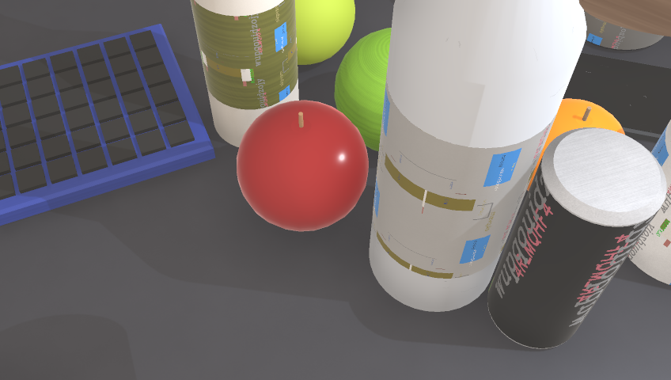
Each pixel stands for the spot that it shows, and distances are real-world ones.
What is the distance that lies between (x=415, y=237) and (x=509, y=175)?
0.065m

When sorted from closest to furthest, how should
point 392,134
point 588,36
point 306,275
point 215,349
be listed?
1. point 392,134
2. point 215,349
3. point 306,275
4. point 588,36

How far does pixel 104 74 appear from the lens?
19.42 inches

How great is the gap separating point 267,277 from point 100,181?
12.4 cm

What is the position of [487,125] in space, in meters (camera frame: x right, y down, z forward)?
(0.059, -0.025, 0.277)

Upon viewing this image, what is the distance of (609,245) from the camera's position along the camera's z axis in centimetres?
30.3

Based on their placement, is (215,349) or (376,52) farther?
(376,52)

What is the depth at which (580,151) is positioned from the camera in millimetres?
308

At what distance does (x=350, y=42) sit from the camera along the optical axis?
0.540m

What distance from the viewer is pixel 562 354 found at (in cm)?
39.6

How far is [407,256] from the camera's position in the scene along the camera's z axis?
0.371 metres

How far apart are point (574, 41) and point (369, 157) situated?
0.224 m

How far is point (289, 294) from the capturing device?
0.415 m

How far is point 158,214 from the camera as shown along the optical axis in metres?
0.447

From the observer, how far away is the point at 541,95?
26.9 centimetres

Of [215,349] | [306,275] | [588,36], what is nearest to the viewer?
[215,349]

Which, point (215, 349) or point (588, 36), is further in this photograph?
point (588, 36)

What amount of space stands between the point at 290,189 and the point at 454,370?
134 mm

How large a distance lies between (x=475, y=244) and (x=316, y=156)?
99 mm

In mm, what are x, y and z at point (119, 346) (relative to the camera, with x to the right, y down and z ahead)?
(-120, 87, 395)

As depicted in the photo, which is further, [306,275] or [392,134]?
[306,275]

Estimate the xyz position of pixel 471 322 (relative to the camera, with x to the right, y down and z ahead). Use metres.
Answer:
(0.078, 0.076, 0.406)

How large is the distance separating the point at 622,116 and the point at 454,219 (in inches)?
8.72
